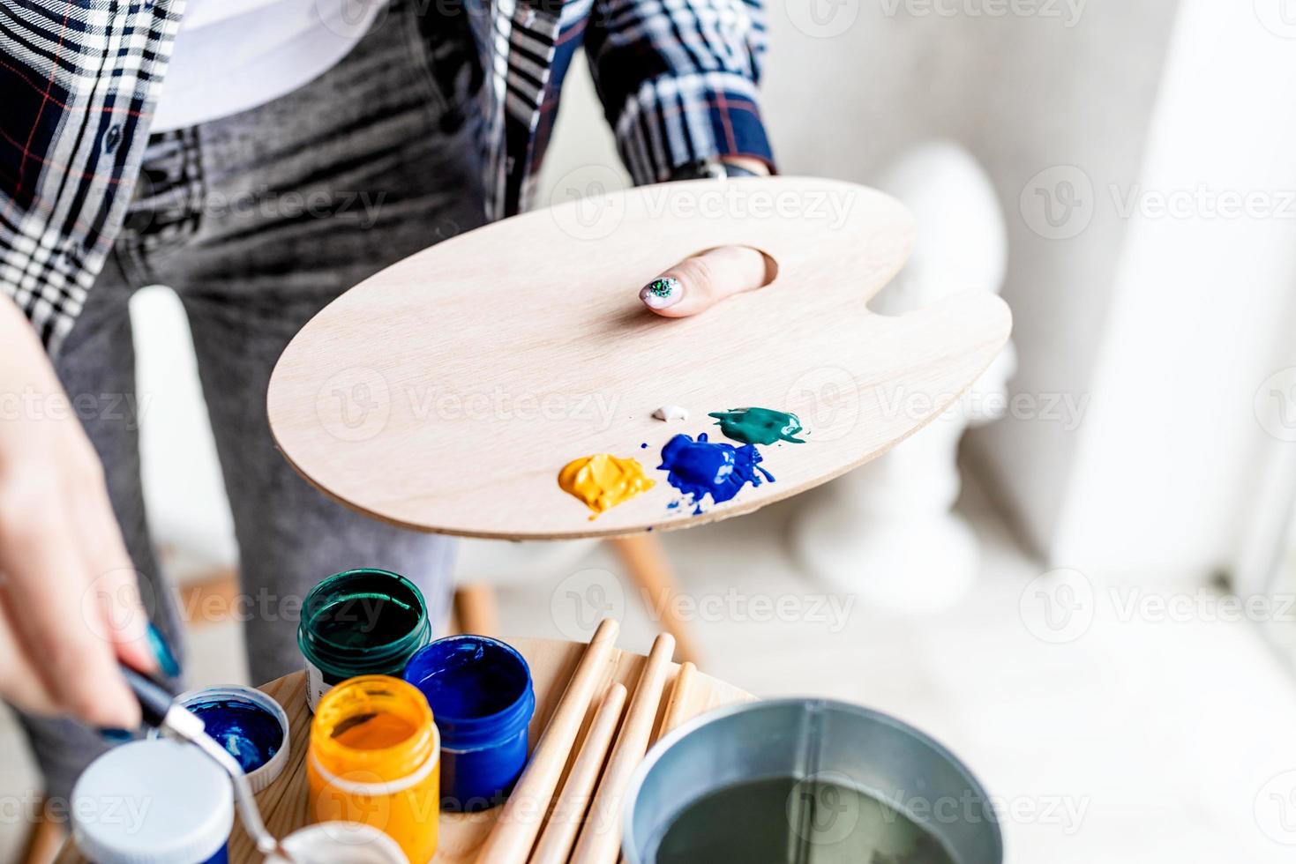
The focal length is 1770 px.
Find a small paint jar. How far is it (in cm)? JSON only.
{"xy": [475, 717], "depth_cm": 68.2}
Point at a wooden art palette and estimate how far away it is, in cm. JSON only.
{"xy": [600, 364], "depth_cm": 69.6}
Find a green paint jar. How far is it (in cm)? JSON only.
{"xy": [359, 629], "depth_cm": 71.4}
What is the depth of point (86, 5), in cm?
73.8
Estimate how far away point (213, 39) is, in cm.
83.5
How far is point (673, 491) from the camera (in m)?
0.644
